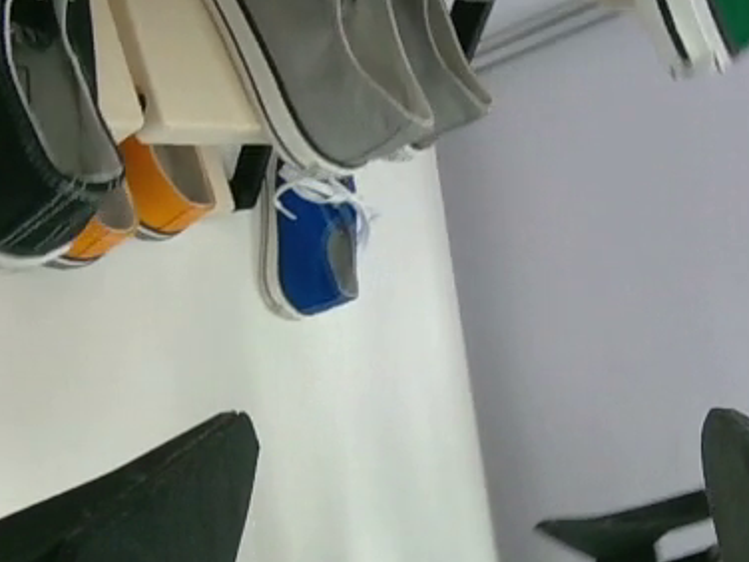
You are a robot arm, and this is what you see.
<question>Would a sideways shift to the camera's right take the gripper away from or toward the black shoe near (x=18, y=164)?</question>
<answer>Away from.</answer>
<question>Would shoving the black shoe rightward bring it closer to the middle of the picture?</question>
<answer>Yes.</answer>
